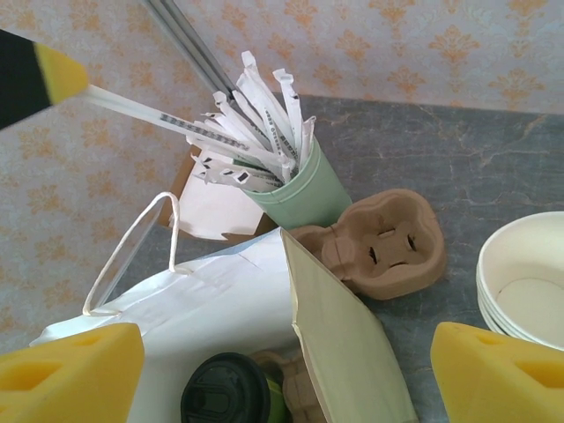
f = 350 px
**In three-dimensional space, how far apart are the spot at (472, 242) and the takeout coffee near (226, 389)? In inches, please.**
~12.4 in

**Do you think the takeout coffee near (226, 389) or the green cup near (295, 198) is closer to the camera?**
That's the takeout coffee.

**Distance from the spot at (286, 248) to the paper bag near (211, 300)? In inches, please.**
Looks like 4.3 in.

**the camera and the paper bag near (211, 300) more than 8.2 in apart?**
Yes

